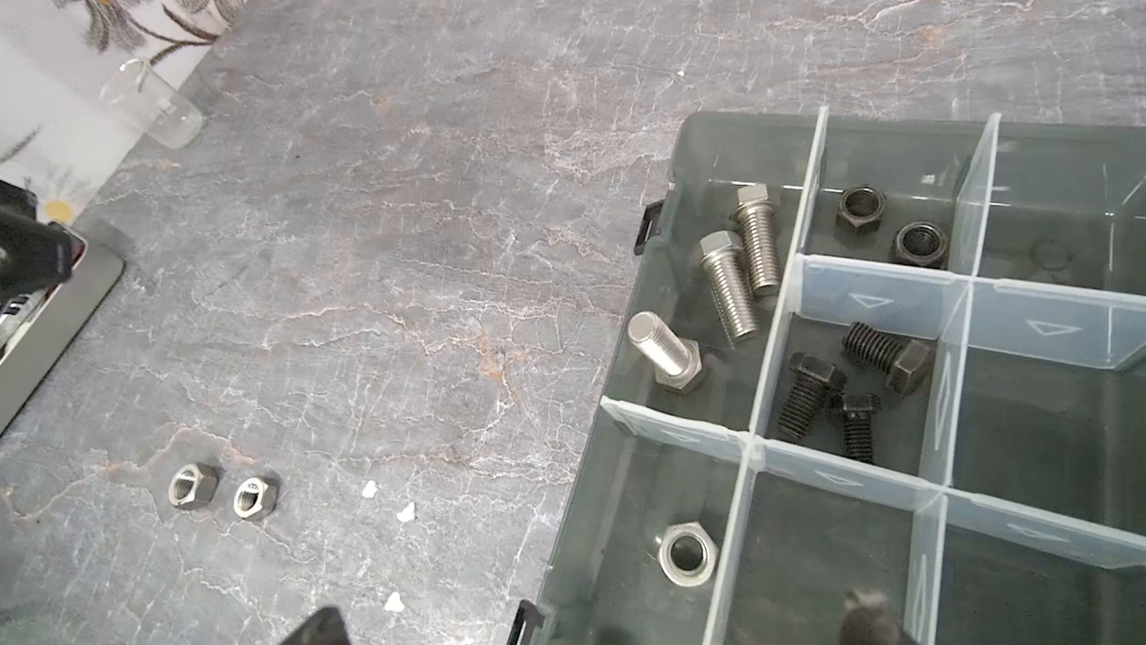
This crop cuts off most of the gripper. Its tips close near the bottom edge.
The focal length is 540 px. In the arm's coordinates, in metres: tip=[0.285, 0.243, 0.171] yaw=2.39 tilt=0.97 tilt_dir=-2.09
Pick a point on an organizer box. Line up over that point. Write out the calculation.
Organizer box: at (1071, 634)
Where the gripper would land: (706, 637)
Gap right in the image ~ 0.127 m
Gap up in the image ~ 0.003 m
Image right, in the arm's axes = (cos(yaw), sin(yaw)) = (cos(2.39), sin(2.39)) = (-0.731, 0.683)
Image up, in the arm's axes = (-sin(yaw), cos(yaw)) = (-0.683, -0.731)
Move = gap right * image right + gap up * image up = 0.127 * (-0.731, 0.683) + 0.003 * (-0.683, -0.731) = (-0.095, 0.085) m
Target = tip + move = (0.285, 0.243) + (-0.095, 0.085) = (0.190, 0.328) m
Length of the move = sqrt((-0.095)**2 + 0.085**2) = 0.127 m
Lined up already (within 0.02 m)? 0.127 >= 0.02, so no
